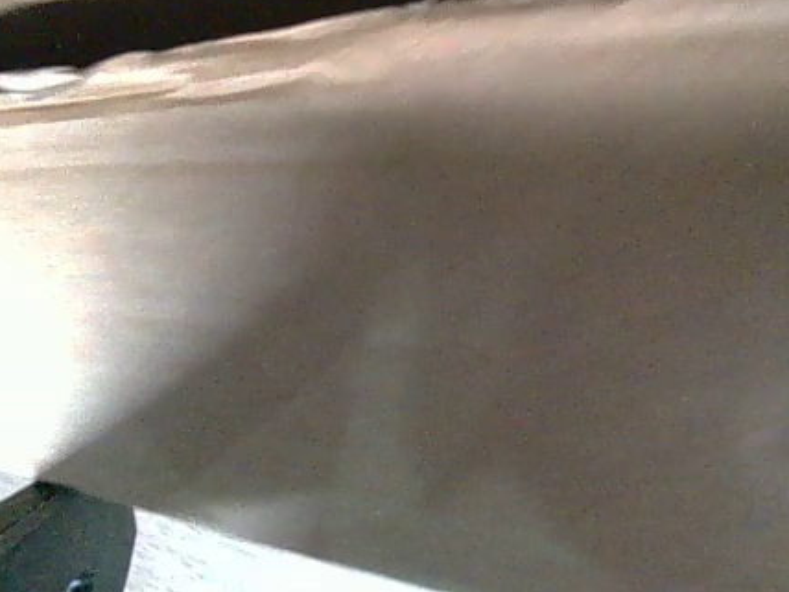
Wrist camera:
Input: Is the pointing axis of your fingers within 2 cm of the cardboard located at (428, 296)? Reply YES or NO.
Output: YES
Input: Quick check: fingertips to the cardboard located at (428, 296), along the approach axis, how far? A rough figure will do.
Output: 6 cm ahead.
